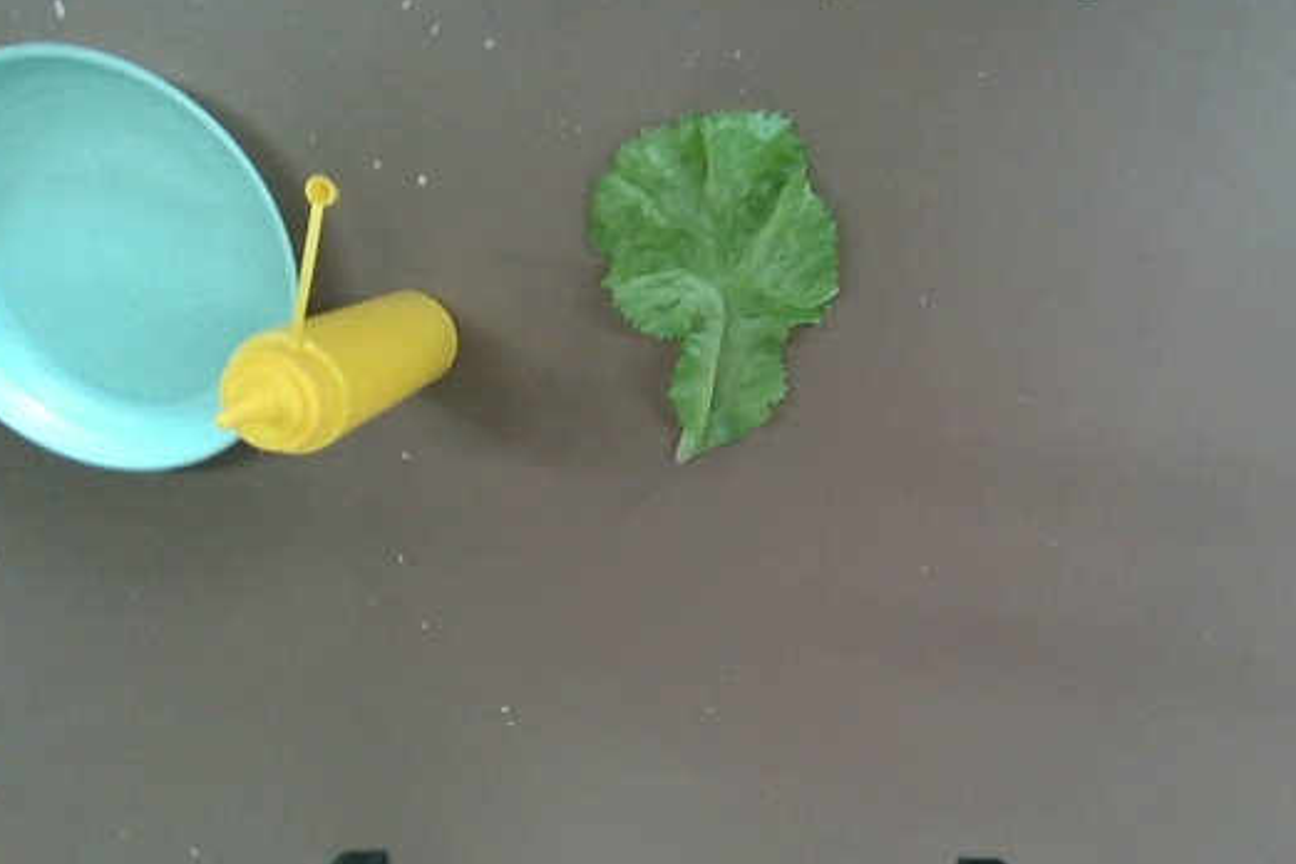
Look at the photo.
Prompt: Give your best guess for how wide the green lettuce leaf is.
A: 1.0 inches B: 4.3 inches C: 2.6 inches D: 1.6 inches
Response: B

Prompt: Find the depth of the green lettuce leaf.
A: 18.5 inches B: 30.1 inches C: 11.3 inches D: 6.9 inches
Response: A

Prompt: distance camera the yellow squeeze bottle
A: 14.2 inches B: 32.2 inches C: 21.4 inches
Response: A

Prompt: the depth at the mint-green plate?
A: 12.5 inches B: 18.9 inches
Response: B

